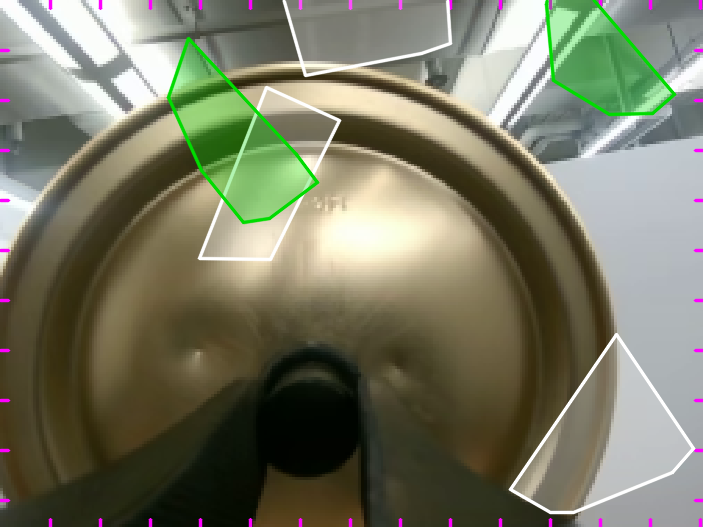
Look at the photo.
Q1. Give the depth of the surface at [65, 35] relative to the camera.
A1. Depth: 167.6 cm.

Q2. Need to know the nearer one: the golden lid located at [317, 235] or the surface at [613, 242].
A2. The golden lid located at [317, 235] sits closer.

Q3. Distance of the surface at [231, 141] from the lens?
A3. Close to 13.6 cm.

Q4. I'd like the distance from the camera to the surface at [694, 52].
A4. It's roughly 251.7 cm from the lens.

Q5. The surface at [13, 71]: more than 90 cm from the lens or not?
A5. Yes.

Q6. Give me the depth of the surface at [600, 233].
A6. The surface at [600, 233] sits about 42.0 cm away.

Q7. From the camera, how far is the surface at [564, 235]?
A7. Roughly 13.6 cm.

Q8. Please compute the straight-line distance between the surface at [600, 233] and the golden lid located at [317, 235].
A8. Just about 35.8 cm.

